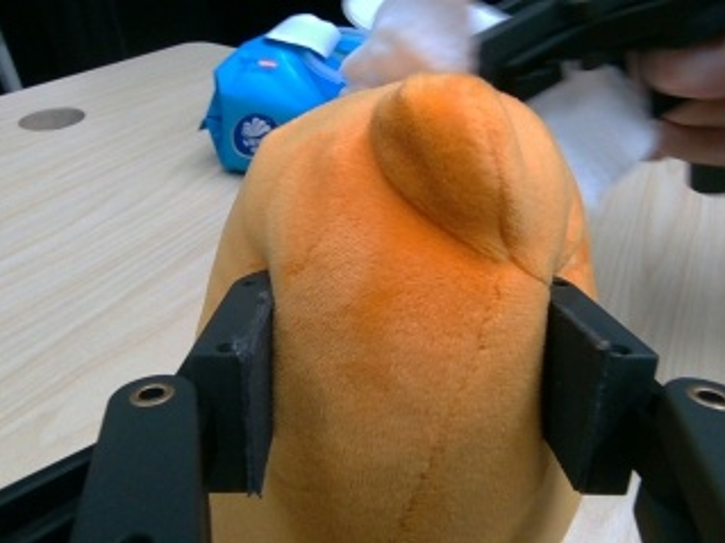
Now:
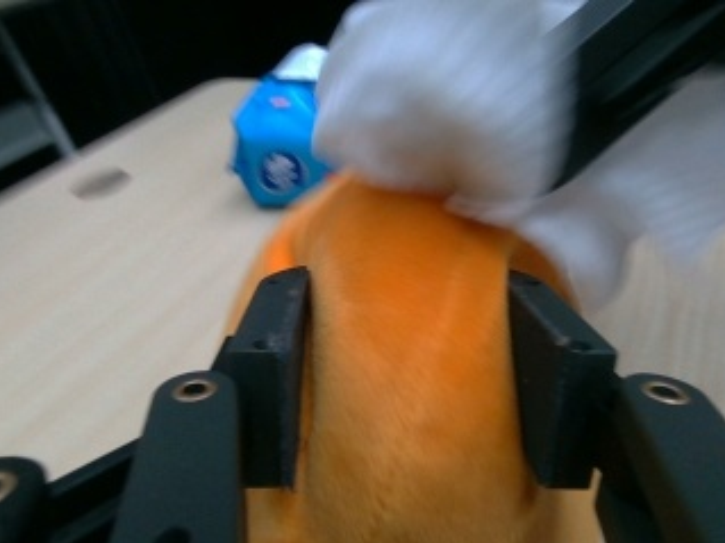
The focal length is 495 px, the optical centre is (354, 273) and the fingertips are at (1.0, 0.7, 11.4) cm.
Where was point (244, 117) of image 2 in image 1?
[225, 70]
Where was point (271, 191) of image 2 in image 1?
[244, 157]
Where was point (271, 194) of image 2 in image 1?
[244, 159]
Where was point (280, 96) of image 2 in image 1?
[269, 57]
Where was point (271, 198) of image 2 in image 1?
[243, 164]
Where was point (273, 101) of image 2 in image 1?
[260, 60]
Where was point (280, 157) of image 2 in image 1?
[259, 121]
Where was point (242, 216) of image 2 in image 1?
[208, 178]
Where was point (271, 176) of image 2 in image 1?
[247, 140]
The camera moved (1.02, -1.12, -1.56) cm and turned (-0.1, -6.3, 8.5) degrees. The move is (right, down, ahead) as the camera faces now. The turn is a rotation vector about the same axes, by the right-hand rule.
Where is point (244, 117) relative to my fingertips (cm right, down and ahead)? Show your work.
In image 1: (225, 70)
Lens distortion: small
Corrected for the turn = (225, 70) rotated by (0.1, 6.3, -8.5) degrees = (254, 91)
Shift in y = 91 - 117 = -26 px
Pixels from centre = 91 - 273 = -182 px
Depth = (focal length * move down - pixels from centre * move ahead) / shift = (495 * (-1.12) - (-182) * (-1.56)) / (-26) = (-554.4 - 283.92) / (-26) = -838.32 / (-26) = 32.2 cm
Right of the camera = (x - centre x) * depth / focal length = (244 - 354) * 32.2 / 495 = -7.2 cm
Down from the camera = (y - centre y) * depth / focal length = (117 - 273) * 32.2 / 495 = -10.1 cm
From the fingertips = (right, down, depth) - fingertips = (-7.2, -10.1, 32.2) - (1.0, 0.7, 11.4) = (-8.2, -10.8, 20.8) cm
Would closing now pinch that exact spot? no
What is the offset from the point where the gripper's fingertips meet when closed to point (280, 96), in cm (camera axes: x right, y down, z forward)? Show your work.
In image 1: (269, 57)
Lens distortion: small
Corrected for the turn = (269, 57) rotated by (0.1, 6.3, -8.5) degrees = (294, 70)
Shift in y = 70 - 96 = -26 px
Pixels from centre = 70 - 273 = -203 px
Depth = (focal length * move down - pixels from centre * move ahead) / shift = (495 * (-1.12) - (-203) * (-1.56)) / (-26) = (-554.4 - 316.68) / (-26) = -871.08 / (-26) = 33.5 cm
Right of the camera = (x - centre x) * depth / focal length = (280 - 354) * 33.5 / 495 = -5.0 cm
Down from the camera = (y - centre y) * depth / focal length = (96 - 273) * 33.5 / 495 = -12.0 cm
From the fingertips = (right, down, depth) - fingertips = (-5.0, -12.0, 33.5) - (1.0, 0.7, 11.4) = (-6.0, -12.7, 22.1) cm
Would closing now pinch that exact spot? no
